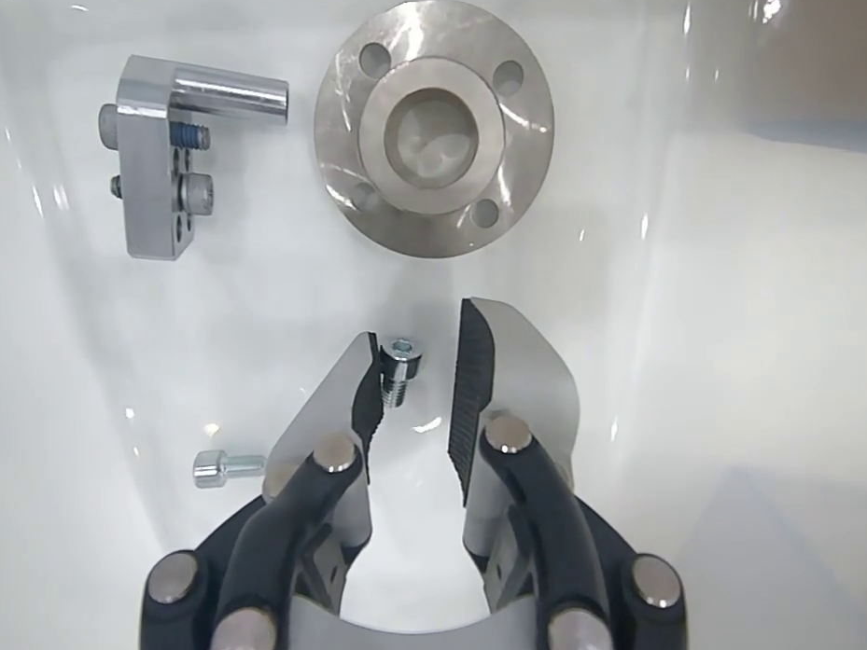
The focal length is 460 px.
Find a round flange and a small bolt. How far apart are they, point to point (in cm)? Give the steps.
Round flange: at (432, 111), depth ≈ 11.2 cm
Small bolt: at (398, 354), depth ≈ 12.8 cm
Gap in the image plane ≈ 6.3 cm
Depth gap = 12.8 - 11.2 = 1.6 cm
Total distance = sqrt(gap in the image plane^2 + depth gap^2) = sqrt(6.3^2 + 1.6^2) = 6.5 cm
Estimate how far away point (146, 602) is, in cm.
6.7
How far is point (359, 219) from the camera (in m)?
0.121
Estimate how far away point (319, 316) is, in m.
0.139
